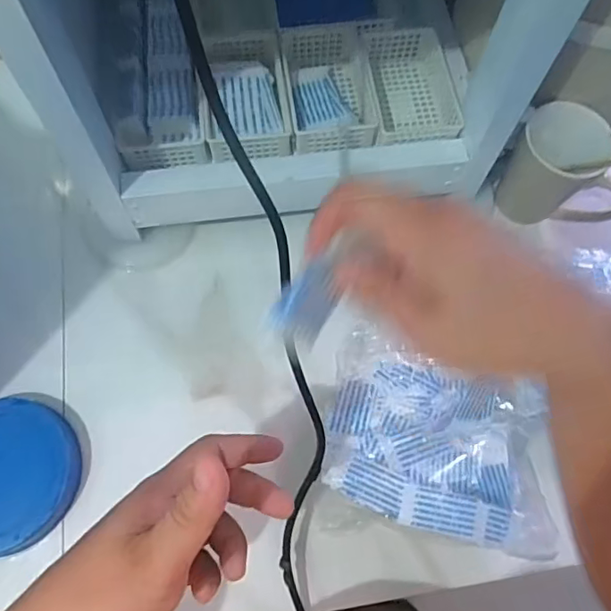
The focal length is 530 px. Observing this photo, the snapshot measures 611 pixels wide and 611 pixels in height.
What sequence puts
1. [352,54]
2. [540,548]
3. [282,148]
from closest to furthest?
[540,548], [282,148], [352,54]

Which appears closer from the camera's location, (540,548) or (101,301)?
(540,548)

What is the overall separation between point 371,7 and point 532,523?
1.655ft

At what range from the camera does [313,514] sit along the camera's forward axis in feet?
1.437

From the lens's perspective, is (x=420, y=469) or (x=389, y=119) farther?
(x=389, y=119)

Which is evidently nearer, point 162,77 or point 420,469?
point 420,469

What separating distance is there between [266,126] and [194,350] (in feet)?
0.706

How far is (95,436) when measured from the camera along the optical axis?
460mm

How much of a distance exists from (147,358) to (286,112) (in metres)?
0.258

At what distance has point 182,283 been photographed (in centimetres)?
51.4

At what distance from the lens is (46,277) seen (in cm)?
50.9

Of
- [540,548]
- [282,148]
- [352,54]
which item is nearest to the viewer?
[540,548]

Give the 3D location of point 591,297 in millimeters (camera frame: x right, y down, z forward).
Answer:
(126, -3, 235)

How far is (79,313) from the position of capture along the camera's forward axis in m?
0.495

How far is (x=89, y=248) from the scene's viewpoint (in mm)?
514

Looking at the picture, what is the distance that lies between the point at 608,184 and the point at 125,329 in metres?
0.453

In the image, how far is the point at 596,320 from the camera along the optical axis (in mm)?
237

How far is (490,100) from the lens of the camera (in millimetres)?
419

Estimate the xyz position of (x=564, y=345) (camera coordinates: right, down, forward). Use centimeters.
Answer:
(11.7, 1.8, 24.1)

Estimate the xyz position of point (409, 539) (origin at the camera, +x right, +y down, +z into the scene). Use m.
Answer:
(0.085, 0.191, 0.435)

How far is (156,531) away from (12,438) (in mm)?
250

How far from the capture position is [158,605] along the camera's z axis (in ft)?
0.787

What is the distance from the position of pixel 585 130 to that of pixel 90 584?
0.499 metres
